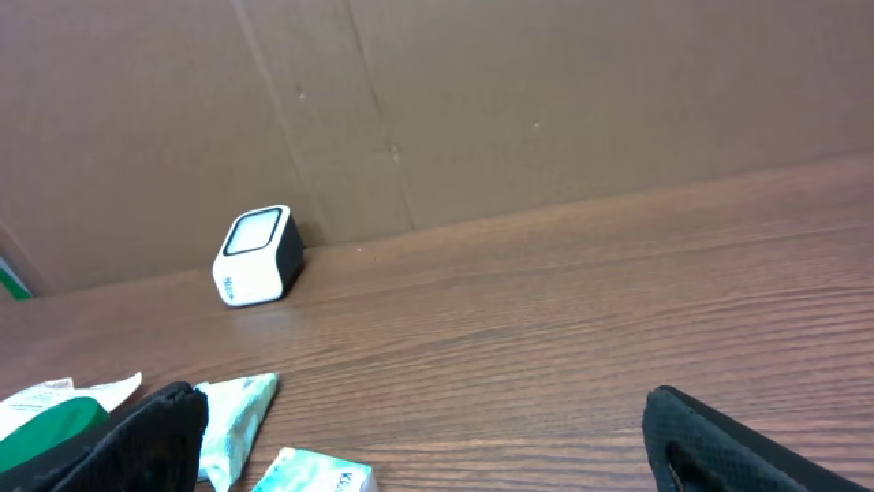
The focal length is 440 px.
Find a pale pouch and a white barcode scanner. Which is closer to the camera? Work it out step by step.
Pale pouch: pixel (305, 470), depth ~ 27.9 cm
White barcode scanner: pixel (260, 260), depth ~ 54.8 cm
Depths: 27.9 < 54.8
Closer: pale pouch
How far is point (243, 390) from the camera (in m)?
0.383
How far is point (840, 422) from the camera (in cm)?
25.2
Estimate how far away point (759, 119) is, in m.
0.522
